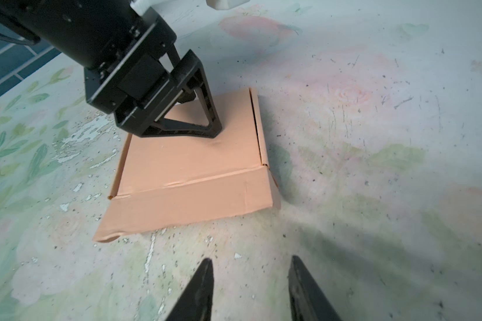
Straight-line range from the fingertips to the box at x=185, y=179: 0.105 m.
